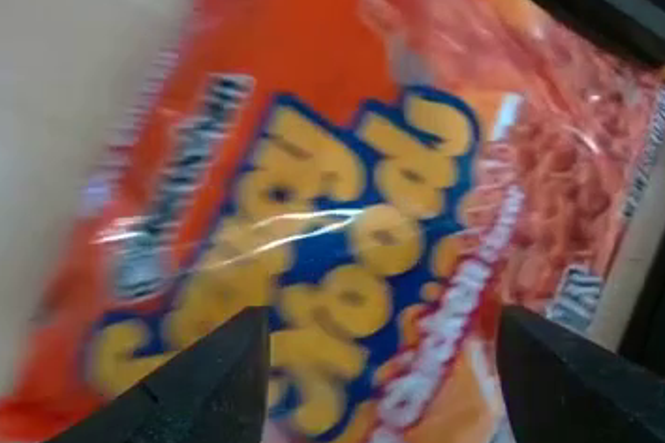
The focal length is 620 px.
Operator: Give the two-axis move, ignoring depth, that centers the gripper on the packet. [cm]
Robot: left 0.3 / up 2.1
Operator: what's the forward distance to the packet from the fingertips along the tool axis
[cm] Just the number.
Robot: 4.6
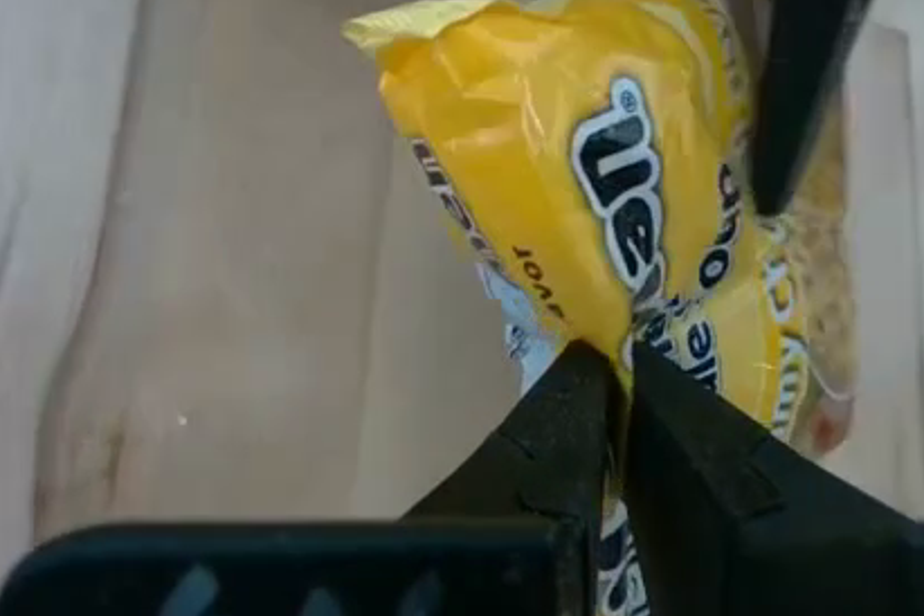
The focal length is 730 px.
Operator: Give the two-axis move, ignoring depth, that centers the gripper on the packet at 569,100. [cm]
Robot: left 0.7 / up 4.1
